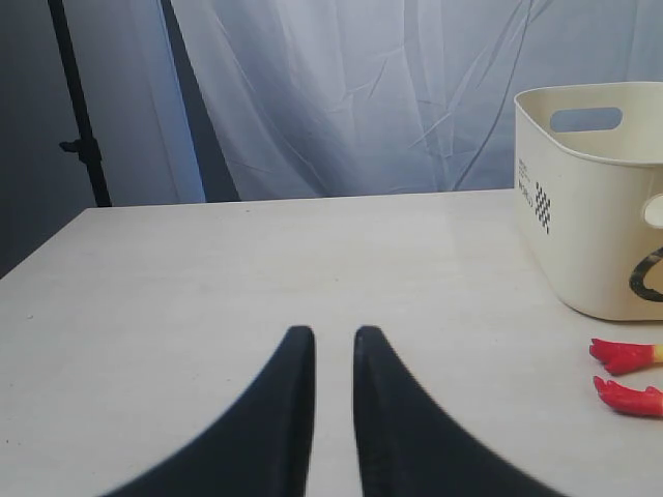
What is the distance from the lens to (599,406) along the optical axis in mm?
345

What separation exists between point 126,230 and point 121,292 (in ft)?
0.507

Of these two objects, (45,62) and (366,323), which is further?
(45,62)

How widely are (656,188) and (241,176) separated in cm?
73.2

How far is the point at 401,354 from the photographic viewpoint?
1.336ft

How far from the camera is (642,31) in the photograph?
667 millimetres

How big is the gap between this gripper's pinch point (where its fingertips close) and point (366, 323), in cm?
33.3

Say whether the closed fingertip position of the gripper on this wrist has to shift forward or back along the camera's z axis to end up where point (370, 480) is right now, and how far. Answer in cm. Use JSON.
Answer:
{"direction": "back", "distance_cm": 3.2}

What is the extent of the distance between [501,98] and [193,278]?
20.04 inches

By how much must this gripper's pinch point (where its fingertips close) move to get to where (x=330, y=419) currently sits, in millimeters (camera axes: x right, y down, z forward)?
(-1, 103, 235)

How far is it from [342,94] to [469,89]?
0.633ft

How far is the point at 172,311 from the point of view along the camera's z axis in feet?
1.607

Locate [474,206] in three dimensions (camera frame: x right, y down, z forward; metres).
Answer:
(0.181, -0.024, 0.636)

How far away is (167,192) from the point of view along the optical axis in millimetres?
1115

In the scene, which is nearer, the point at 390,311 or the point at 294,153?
the point at 390,311

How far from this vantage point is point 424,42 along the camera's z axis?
0.731m

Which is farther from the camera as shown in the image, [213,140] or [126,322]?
[213,140]

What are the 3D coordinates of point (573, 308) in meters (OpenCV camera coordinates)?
(0.203, 0.069, 0.429)

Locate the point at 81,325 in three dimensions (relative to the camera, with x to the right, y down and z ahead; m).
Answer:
(-0.233, 0.094, 0.482)

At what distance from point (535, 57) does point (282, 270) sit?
1.541ft

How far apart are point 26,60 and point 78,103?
186mm

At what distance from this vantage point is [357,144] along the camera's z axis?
0.845 m

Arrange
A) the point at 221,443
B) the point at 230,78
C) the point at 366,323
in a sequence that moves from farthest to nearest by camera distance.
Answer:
the point at 230,78 > the point at 366,323 > the point at 221,443

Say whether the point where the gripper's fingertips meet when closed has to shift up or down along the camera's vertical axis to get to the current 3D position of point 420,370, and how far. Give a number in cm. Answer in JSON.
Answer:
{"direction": "down", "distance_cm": 7.8}

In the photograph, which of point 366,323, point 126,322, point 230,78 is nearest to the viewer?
point 366,323

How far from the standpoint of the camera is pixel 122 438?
357mm

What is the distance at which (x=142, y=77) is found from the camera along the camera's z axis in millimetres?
960
